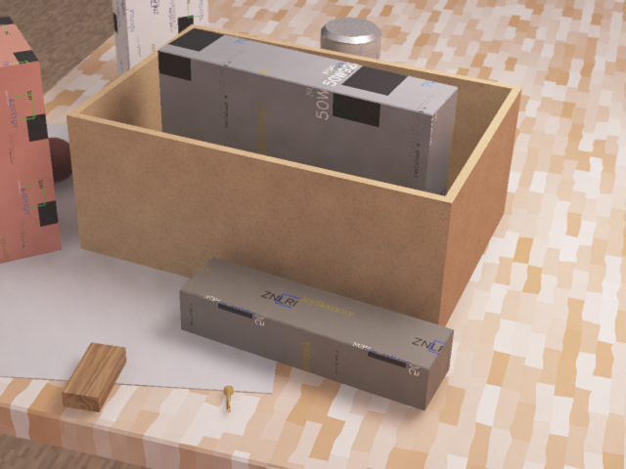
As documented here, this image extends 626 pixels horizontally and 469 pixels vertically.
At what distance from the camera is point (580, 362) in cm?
77.3

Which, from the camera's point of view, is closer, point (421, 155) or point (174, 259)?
point (421, 155)

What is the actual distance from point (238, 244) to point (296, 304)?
79 millimetres

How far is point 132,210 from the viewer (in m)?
0.834

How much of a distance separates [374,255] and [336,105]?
10.9cm

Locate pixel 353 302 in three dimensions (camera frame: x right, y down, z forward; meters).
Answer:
(0.029, 0.048, 0.763)

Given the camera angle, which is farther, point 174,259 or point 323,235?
point 174,259

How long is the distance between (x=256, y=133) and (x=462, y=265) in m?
0.182

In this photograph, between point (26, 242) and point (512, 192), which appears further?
point (512, 192)

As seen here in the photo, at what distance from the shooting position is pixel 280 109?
31.04 inches

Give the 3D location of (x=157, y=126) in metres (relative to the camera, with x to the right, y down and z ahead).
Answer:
(-0.134, -0.094, 0.939)

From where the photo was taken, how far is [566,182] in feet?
3.252

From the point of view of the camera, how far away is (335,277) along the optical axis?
2.588 feet

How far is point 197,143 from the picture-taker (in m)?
0.780

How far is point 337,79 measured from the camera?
0.776 m

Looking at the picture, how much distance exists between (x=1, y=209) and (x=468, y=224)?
1.163ft

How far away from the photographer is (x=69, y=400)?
71.4 centimetres
